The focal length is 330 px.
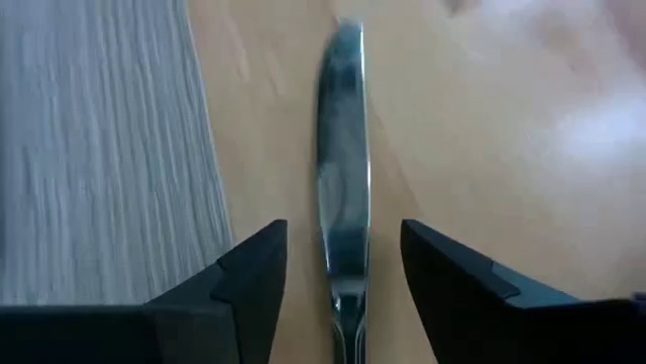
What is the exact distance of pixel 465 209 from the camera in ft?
0.43

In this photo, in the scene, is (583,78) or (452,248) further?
(583,78)

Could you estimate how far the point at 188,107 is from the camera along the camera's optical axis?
5.60 inches

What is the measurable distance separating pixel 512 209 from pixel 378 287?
0.06 meters

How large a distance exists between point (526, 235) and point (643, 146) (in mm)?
68

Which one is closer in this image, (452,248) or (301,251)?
(452,248)

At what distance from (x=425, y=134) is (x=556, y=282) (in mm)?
77

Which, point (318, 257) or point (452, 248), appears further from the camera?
point (318, 257)

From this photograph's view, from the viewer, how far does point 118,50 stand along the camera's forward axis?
0.15m

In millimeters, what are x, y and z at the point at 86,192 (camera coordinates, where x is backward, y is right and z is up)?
(-132, -96, -4)

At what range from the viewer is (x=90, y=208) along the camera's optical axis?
130mm

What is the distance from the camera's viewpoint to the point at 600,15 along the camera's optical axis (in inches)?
6.18

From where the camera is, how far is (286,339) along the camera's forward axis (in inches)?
4.63

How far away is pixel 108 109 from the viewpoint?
0.14m

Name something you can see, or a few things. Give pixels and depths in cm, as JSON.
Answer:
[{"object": "placemat", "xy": [96, 142], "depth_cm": 13.7}, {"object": "knife", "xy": [341, 173], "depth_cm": 12.7}, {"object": "table", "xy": [485, 120], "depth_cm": 14.2}]

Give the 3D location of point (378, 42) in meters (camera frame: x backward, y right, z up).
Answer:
(-0.151, 0.026, 0.065)

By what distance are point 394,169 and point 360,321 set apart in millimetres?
60

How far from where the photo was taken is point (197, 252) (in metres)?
0.13
